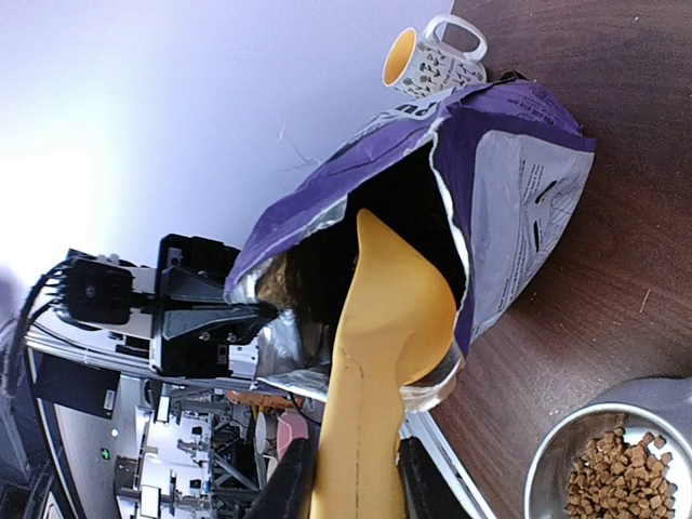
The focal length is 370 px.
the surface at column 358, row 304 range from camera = 0.130 meters.
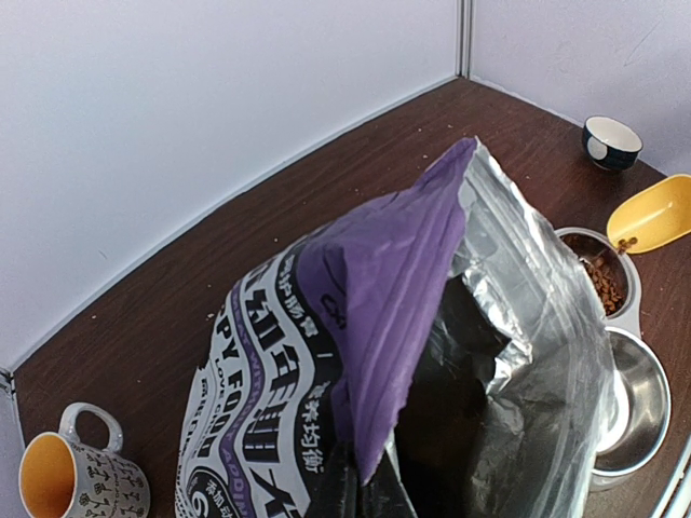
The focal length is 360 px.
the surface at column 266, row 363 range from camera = 0.133 meters.
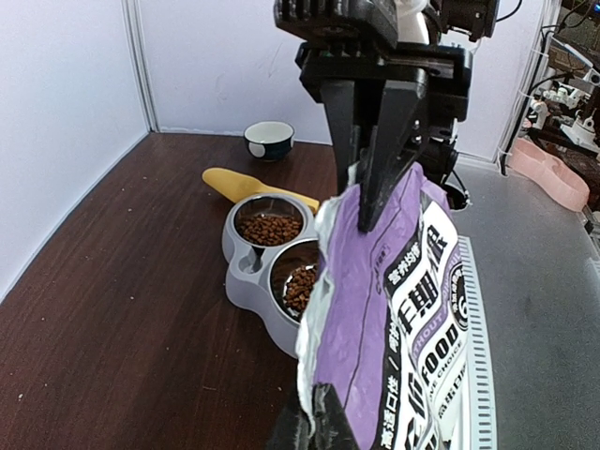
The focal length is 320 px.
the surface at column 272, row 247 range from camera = 0.474 meters.
